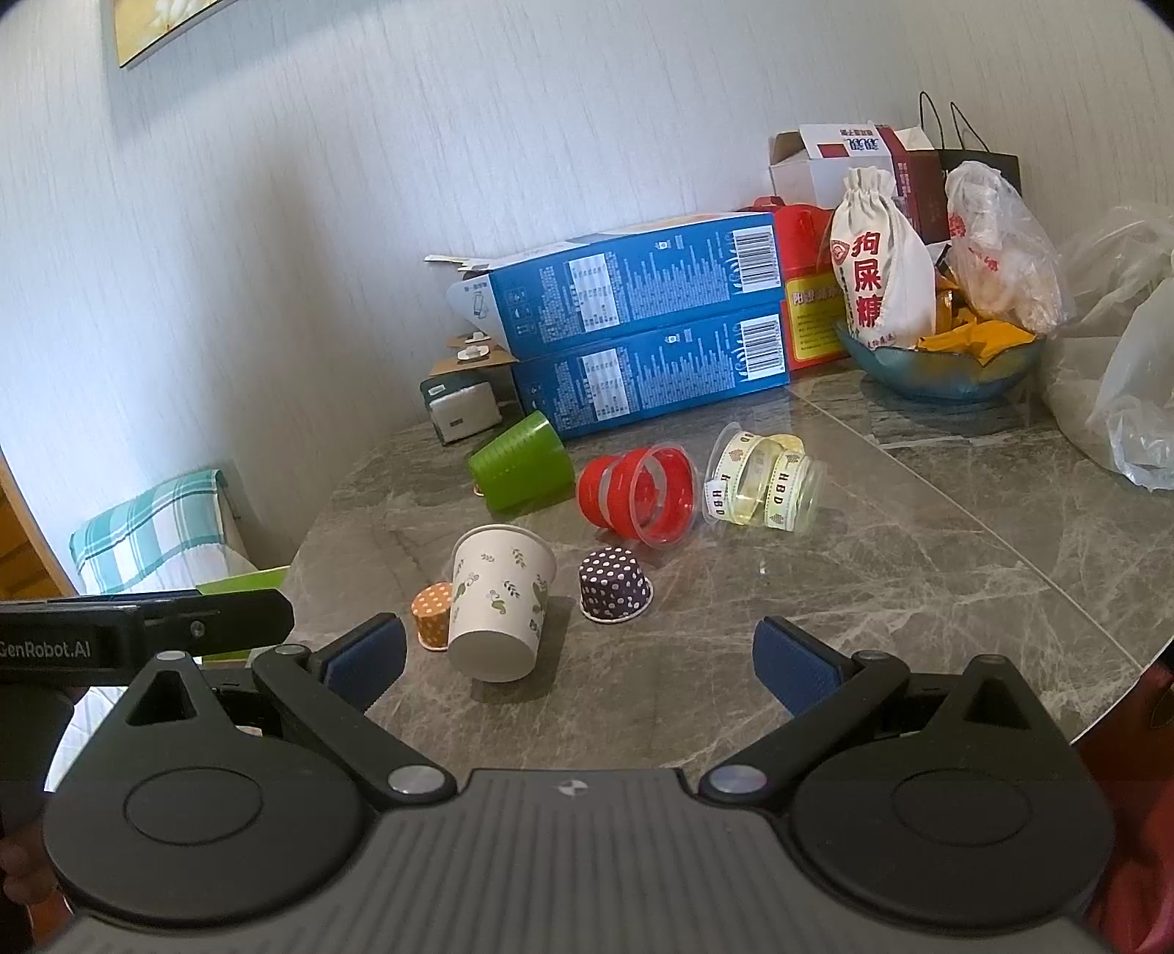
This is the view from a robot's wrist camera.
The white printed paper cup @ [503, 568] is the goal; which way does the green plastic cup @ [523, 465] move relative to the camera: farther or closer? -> closer
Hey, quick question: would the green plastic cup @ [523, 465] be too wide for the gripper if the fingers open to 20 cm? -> no
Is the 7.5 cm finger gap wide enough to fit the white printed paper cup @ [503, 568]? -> yes
